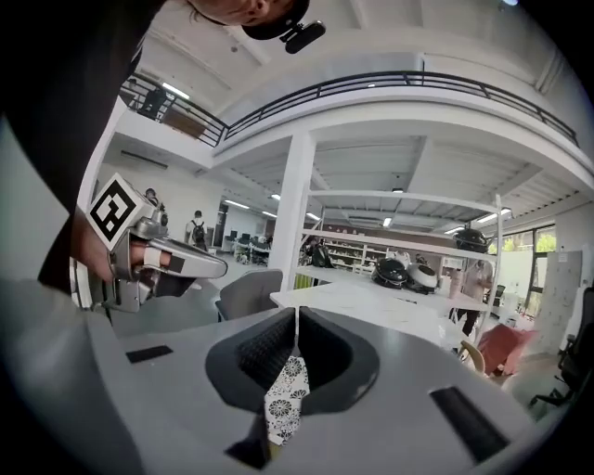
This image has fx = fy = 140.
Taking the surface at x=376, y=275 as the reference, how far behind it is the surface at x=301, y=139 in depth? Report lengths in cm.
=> 18.4 cm
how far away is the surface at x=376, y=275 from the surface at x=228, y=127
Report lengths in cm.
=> 402.3 cm
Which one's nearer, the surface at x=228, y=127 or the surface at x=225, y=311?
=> the surface at x=225, y=311
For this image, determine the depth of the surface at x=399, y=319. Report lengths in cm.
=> 49.1 cm
